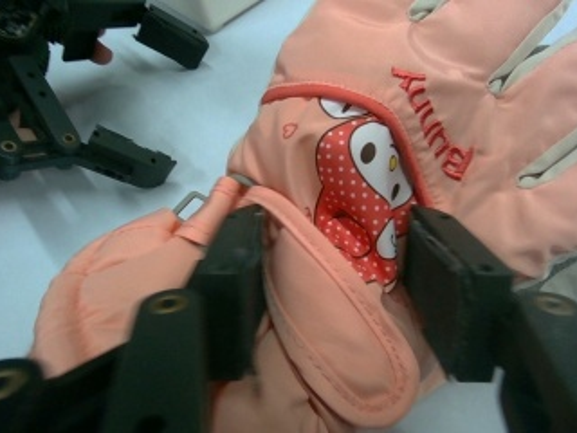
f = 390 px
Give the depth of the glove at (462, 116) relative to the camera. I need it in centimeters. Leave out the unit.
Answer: 10.1
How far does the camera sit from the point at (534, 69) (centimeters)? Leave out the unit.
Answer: 9.9
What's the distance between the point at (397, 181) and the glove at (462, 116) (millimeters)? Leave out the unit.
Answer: 25
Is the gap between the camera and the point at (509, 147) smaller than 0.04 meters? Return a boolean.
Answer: false
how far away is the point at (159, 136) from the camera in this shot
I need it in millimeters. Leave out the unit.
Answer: 233
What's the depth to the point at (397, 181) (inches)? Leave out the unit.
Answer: 3.9
